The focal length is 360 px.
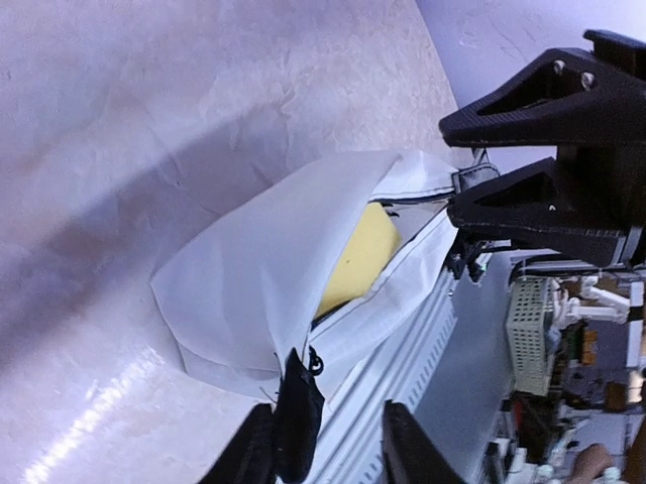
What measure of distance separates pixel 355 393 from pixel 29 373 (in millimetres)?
251

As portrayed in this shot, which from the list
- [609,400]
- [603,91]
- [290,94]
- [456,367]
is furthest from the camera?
[609,400]

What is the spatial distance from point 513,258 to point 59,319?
799 millimetres

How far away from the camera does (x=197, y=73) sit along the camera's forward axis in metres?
0.194

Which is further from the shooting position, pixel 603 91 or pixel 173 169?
pixel 173 169

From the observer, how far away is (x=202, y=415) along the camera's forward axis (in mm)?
185

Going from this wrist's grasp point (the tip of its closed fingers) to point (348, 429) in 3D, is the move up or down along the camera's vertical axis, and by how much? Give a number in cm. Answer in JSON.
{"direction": "down", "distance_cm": 11.2}

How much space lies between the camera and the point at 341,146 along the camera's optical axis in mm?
295

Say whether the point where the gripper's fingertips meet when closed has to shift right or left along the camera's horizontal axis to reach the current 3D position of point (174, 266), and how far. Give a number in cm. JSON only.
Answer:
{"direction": "left", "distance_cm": 7.6}

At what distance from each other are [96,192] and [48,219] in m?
0.028

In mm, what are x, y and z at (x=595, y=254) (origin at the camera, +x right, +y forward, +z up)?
(119, 126, -5)

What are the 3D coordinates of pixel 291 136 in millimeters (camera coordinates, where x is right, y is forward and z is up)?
(-24, 252, 78)

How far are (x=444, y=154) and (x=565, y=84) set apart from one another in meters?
0.367

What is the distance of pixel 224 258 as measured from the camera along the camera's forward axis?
5.77 inches

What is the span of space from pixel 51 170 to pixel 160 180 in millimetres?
61

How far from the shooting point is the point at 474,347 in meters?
0.518

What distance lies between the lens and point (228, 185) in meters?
0.211

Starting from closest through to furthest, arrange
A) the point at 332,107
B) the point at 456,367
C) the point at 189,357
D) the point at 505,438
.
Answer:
the point at 189,357, the point at 332,107, the point at 456,367, the point at 505,438

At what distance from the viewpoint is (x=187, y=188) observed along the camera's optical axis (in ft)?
0.623

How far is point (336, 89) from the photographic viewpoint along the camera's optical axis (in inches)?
11.61

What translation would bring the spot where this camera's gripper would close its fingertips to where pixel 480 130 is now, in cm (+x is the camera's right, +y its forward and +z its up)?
(5.2, 1.5, 8.9)

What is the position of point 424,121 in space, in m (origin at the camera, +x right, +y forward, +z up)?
(0.128, 0.426, 0.155)

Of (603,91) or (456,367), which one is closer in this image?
(603,91)

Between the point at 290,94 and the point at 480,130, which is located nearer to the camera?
the point at 480,130

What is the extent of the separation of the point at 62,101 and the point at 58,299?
3.83 inches

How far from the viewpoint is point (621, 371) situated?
2644 millimetres

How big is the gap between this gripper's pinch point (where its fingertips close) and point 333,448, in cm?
21.1
